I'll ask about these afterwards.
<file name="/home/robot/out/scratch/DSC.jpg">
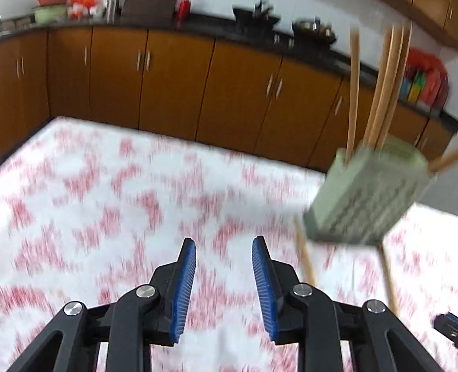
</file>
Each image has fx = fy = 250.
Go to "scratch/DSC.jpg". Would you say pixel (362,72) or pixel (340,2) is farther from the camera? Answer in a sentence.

Between pixel (362,72) and pixel (340,2), the one lying at greater depth is pixel (362,72).

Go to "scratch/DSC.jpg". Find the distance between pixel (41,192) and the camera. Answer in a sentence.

Relative to the camera, pixel (41,192) sits at a depth of 23.2cm.

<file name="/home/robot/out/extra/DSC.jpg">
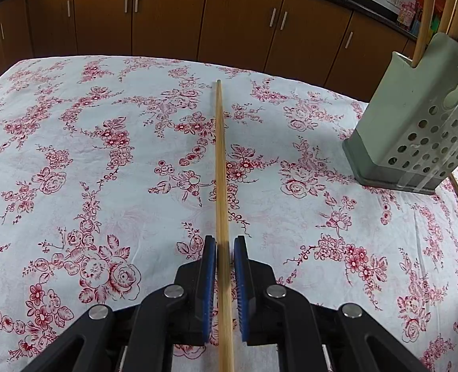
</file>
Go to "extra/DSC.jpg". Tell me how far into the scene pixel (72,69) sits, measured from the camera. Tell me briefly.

The depth at pixel (72,69) is 21.8cm.

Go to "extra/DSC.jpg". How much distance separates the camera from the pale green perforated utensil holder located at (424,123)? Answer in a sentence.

Measured from the camera, the pale green perforated utensil holder located at (424,123) is 13.3cm away.

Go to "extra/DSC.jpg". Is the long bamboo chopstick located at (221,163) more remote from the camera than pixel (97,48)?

no

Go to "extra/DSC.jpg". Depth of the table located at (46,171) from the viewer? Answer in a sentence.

The table located at (46,171) appears at a camera distance of 13.4cm.

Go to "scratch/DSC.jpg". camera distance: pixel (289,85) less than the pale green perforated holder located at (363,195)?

no

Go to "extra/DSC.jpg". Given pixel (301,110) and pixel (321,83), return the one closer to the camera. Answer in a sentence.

Between pixel (301,110) and pixel (321,83), the lens is nearest to pixel (301,110).

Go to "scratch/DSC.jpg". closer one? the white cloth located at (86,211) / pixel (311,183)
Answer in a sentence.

Measured from the camera, the closer of the white cloth located at (86,211) and pixel (311,183) is the white cloth located at (86,211).

